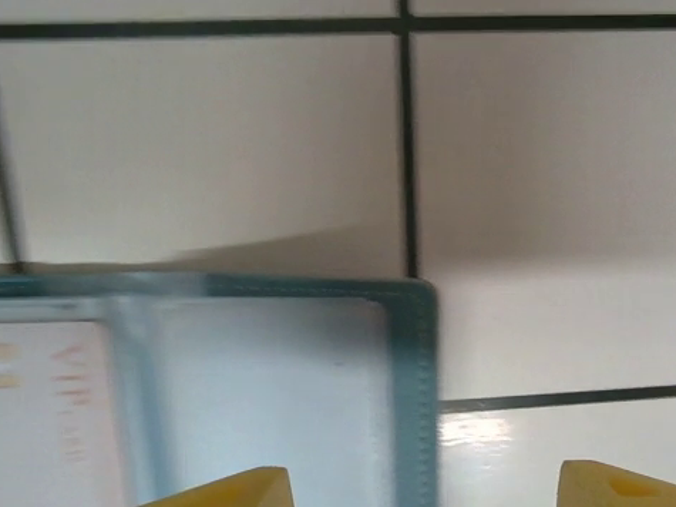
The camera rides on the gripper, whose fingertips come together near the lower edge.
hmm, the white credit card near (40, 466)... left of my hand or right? That's left.
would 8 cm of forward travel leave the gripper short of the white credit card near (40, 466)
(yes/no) No.
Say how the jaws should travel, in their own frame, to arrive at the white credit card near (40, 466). It's 9.8 cm to the left, 3.3 cm down and 4.0 cm forward.
